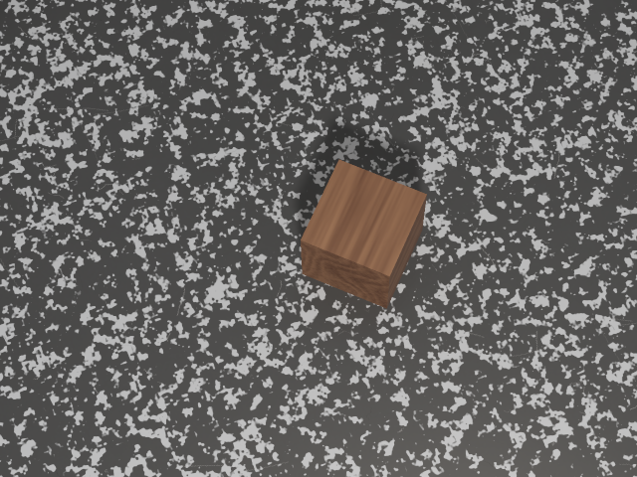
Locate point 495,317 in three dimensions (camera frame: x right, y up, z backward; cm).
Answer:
(8.7, -3.9, -84.3)

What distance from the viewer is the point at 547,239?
858mm

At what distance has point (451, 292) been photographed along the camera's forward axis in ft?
2.781

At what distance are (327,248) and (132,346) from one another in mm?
111

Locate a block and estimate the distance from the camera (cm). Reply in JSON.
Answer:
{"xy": [362, 234], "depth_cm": 81.0}

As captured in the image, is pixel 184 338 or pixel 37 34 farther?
pixel 37 34

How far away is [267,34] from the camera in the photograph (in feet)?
2.959

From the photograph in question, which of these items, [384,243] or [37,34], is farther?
[37,34]

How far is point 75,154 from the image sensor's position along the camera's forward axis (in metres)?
0.877

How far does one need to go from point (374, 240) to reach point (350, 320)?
53 millimetres

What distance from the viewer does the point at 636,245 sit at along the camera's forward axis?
856 mm

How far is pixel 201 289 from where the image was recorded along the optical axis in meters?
0.850

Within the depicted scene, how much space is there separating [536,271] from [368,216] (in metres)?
0.096

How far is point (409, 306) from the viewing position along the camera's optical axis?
2.773ft

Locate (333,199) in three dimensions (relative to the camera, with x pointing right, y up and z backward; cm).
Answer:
(0.7, 1.9, -81.7)

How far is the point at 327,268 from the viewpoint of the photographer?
0.829 metres
